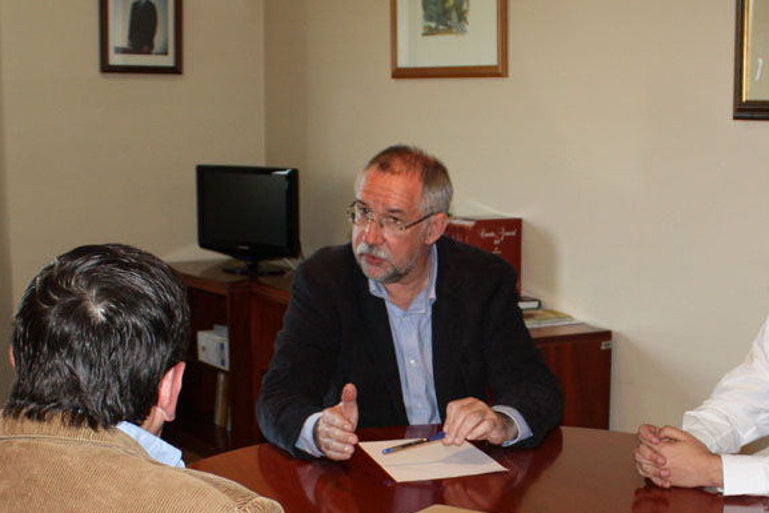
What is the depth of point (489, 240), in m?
4.266
